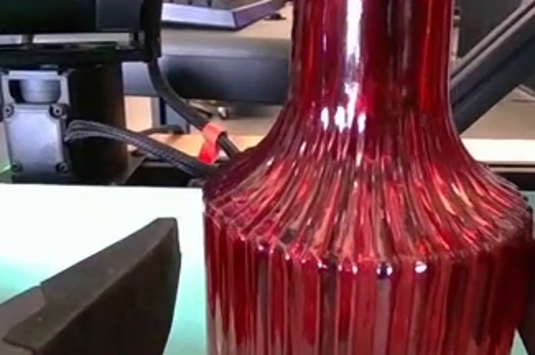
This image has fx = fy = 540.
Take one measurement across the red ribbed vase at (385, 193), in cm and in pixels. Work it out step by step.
True span: about 5.5 cm
Edges: (204, 193), (519, 193)
Span in pixels = 519 - 204 = 315 px
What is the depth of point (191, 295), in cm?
18.8
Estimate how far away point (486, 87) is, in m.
0.230
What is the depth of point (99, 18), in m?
0.225
